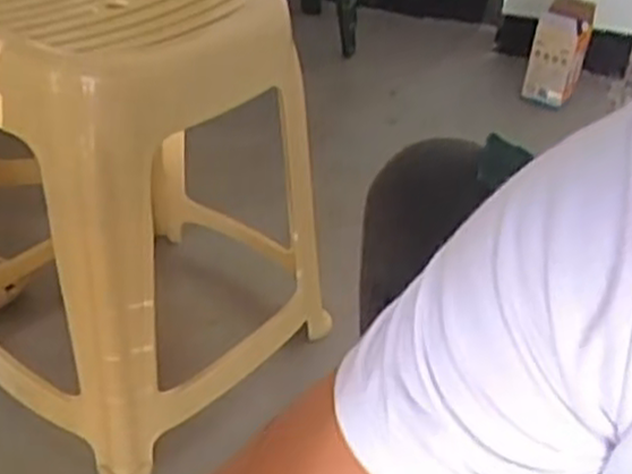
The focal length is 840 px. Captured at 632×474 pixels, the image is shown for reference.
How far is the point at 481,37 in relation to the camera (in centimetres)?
206.8

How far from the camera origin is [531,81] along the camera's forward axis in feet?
5.650

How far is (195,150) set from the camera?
1.321m

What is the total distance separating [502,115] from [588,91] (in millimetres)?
181

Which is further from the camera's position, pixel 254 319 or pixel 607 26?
pixel 607 26

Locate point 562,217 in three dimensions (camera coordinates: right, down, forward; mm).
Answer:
(69, -5, 236)

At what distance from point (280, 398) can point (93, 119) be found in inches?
19.89

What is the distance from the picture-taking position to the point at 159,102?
2.484 ft

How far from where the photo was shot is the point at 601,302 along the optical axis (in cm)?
22.8

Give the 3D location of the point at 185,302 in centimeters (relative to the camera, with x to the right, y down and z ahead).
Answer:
(-17.4, 8.7, 111.2)

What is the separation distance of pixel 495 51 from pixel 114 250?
1418mm

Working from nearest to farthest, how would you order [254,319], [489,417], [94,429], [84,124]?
[489,417] → [84,124] → [94,429] → [254,319]

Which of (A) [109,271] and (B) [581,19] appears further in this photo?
(B) [581,19]

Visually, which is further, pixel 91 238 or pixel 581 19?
pixel 581 19

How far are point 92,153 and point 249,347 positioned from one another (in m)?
0.348

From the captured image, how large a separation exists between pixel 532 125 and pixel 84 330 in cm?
120.2

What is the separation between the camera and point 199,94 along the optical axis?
78.1 centimetres

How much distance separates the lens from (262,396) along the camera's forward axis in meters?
1.068

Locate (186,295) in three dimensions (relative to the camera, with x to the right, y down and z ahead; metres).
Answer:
(-0.174, 0.078, 1.119)

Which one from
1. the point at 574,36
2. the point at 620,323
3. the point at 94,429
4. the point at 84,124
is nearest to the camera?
the point at 620,323

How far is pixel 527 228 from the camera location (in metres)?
0.245

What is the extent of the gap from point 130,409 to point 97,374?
5.9 centimetres

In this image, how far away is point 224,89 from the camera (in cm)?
80.7
